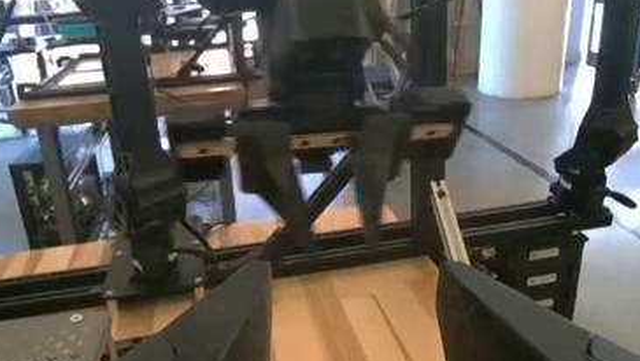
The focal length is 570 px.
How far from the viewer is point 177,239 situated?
2.421 feet

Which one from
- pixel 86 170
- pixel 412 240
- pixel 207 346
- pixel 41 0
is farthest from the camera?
pixel 41 0

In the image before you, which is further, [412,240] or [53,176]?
[53,176]

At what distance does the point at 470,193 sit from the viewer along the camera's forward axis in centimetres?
310.1

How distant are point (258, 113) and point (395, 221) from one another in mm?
530

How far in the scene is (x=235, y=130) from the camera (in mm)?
330

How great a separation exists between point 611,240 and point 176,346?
9.416ft

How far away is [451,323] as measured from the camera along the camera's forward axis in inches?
3.86

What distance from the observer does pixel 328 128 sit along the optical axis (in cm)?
35.2

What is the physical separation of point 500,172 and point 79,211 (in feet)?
7.645

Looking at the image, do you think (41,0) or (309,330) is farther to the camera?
(41,0)

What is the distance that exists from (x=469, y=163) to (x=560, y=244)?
2.759 m

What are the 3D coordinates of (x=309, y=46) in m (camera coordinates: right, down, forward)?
(-0.006, -0.075, 0.317)

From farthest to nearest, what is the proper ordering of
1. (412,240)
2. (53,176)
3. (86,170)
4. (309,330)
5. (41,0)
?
(41,0) > (86,170) > (53,176) > (412,240) > (309,330)

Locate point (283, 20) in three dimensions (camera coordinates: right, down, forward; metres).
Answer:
(-0.022, -0.093, 0.330)

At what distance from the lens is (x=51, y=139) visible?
184.4 cm

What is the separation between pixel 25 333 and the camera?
1.385ft

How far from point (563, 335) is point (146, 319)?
65.4 cm

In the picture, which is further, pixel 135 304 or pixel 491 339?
pixel 135 304

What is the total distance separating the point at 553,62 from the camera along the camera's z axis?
14.587 feet

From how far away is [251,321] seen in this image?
0.081 metres

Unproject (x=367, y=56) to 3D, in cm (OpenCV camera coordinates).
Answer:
(2.8, -7.5, 34.5)

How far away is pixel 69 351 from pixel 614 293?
2.262 metres
